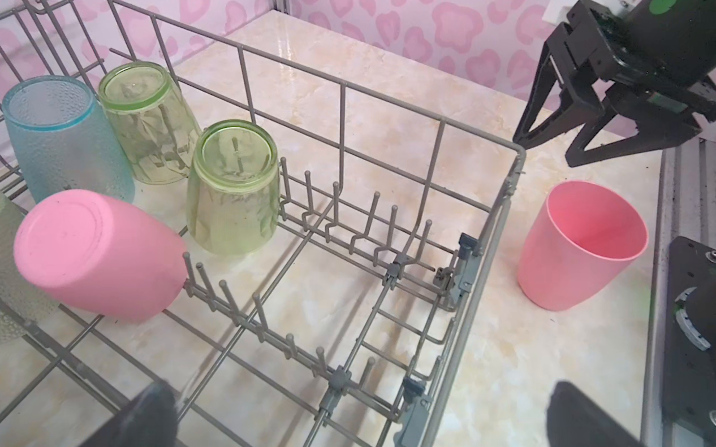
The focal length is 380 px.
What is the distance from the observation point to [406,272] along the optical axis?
397 mm

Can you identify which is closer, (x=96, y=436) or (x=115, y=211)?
(x=96, y=436)

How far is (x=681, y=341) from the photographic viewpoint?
352 mm

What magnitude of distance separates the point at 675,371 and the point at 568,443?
34.0 centimetres

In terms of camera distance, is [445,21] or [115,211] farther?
[445,21]

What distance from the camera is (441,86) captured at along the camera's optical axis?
23.41 inches

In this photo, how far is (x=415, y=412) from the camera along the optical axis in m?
0.242

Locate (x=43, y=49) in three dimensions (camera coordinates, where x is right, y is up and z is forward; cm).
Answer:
(-40.8, 21.3, 47.2)

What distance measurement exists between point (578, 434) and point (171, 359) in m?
0.331

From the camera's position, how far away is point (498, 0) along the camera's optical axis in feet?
1.860

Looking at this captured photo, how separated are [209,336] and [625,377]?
36.8 centimetres

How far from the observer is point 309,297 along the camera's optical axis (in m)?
0.374

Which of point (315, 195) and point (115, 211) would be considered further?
point (315, 195)

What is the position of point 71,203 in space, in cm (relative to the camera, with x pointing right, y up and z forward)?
(-18.2, 1.3, 23.9)

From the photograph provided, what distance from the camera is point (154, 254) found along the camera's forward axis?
27.4 cm

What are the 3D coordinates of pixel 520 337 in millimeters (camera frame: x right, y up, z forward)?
(150, -96, 361)

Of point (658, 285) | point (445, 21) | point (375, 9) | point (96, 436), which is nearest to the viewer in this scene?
point (96, 436)

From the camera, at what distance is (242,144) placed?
0.298 m

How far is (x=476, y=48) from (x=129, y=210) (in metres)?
0.590

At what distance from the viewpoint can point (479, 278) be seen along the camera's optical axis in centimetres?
20.8

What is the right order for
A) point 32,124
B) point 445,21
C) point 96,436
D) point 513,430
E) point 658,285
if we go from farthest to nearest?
1. point 445,21
2. point 658,285
3. point 513,430
4. point 32,124
5. point 96,436

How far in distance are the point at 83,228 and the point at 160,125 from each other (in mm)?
143

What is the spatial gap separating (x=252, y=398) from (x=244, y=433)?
2.3 cm
